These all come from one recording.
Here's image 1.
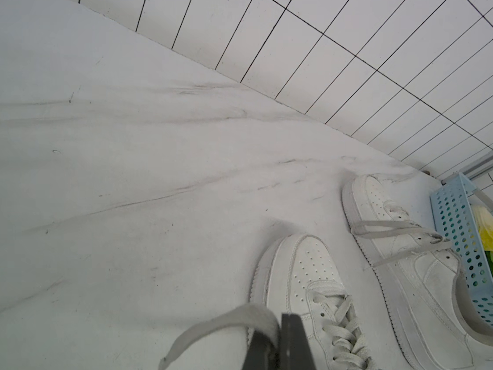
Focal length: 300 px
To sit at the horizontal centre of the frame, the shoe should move left.
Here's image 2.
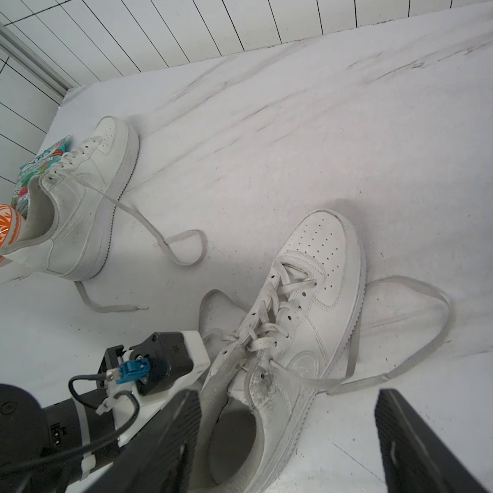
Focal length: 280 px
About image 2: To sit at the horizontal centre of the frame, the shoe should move right.
